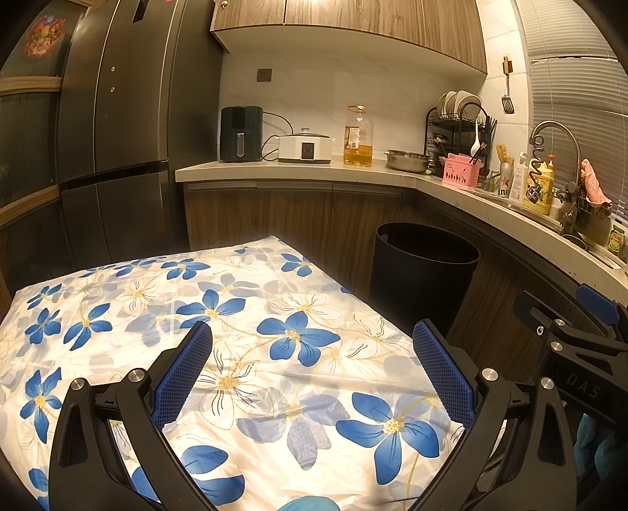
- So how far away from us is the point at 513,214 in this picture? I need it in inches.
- 15.6 in.
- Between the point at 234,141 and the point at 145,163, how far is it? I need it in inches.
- 19.0 in.
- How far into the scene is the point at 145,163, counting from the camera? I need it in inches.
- 27.0 in.
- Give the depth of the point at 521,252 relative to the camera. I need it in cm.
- 39.7 cm.
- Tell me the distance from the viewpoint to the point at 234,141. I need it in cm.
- 104.7 cm.
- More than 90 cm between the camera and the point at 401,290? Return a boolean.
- False
